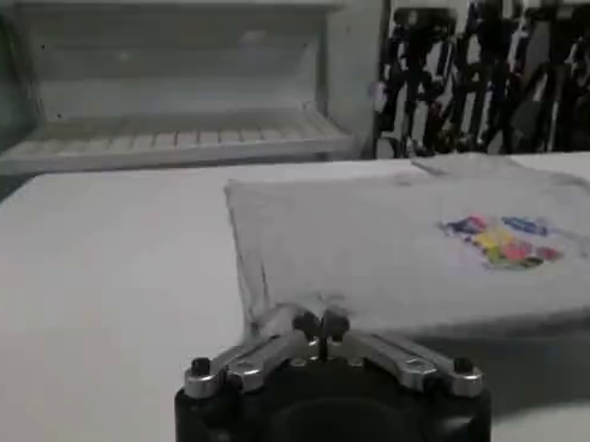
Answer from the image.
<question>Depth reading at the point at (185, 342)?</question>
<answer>Roughly 330 mm from the viewpoint.</answer>
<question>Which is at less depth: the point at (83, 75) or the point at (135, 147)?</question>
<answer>Pretty sure it's the point at (135, 147).</answer>
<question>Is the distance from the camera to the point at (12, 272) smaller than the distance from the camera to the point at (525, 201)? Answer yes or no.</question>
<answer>Yes</answer>
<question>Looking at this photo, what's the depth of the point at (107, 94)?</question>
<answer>Around 1260 mm.</answer>
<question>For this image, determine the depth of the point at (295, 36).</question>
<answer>I'd estimate 1310 mm.</answer>
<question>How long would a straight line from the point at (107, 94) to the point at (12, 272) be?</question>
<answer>Estimated: 1003 mm.</answer>
